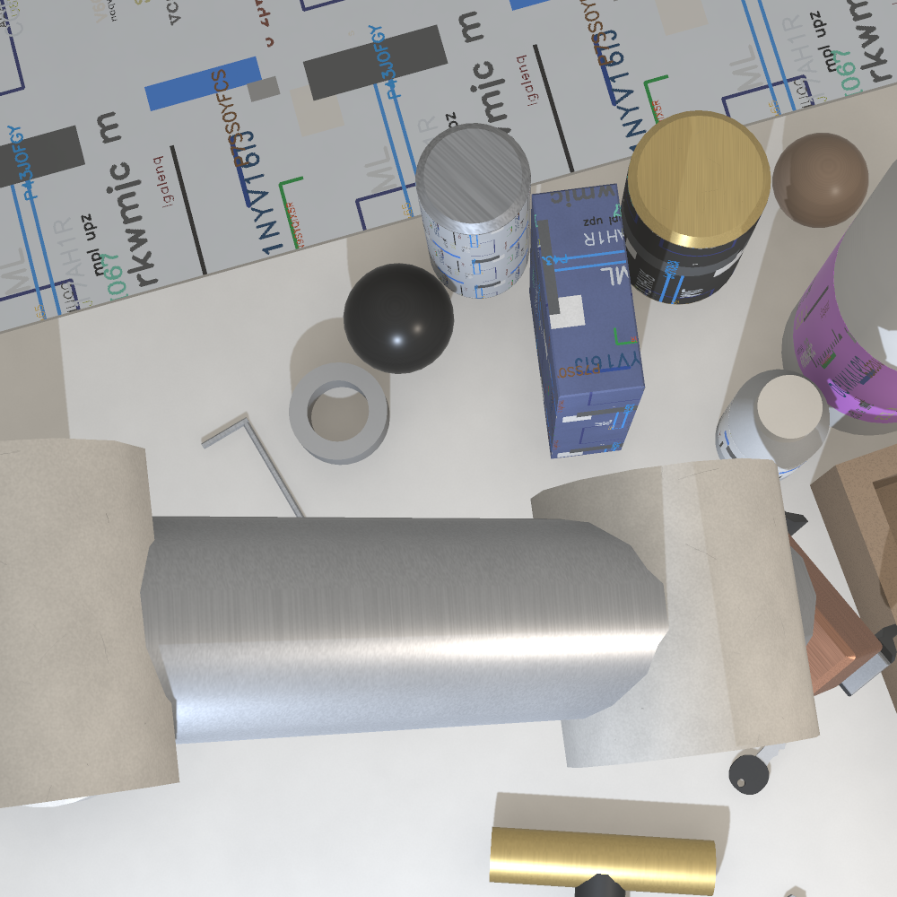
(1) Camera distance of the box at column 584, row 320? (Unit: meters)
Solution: 0.743
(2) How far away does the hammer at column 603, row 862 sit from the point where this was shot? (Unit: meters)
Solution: 0.860
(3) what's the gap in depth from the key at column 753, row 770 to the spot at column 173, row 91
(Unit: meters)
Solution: 0.739
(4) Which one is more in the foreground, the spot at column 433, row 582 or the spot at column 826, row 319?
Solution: spot at column 433, row 582
